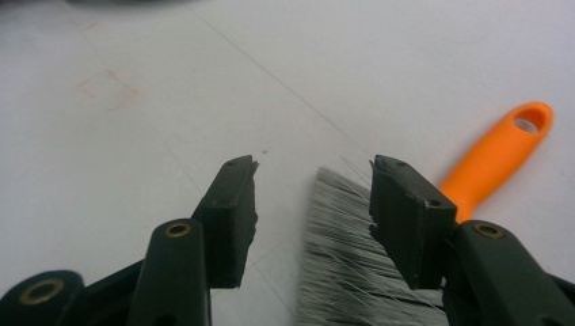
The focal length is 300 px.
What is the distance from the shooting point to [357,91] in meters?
0.21

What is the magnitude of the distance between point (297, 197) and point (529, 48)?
23.1 centimetres

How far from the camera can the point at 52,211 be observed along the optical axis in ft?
0.53

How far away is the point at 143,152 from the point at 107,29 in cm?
15.3

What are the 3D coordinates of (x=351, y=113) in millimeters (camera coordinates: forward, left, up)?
(198, -44, 33)

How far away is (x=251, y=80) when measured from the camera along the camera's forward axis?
0.716 feet

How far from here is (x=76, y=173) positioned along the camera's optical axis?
17.5cm

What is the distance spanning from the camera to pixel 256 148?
18.3 centimetres

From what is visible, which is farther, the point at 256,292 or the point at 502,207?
the point at 502,207

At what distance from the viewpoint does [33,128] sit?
19.5cm

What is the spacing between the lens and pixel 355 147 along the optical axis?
183mm

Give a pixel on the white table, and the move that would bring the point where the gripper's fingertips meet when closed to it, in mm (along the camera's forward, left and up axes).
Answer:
(204,87), offset (102, 69, 61)

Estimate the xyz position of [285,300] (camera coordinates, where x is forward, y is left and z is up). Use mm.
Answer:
(135, 1, -63)

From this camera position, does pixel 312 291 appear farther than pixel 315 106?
No

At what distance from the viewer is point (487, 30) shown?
25.0cm

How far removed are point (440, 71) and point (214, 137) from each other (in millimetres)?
173

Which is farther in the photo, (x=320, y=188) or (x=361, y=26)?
(x=361, y=26)

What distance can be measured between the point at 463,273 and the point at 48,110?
0.837 ft
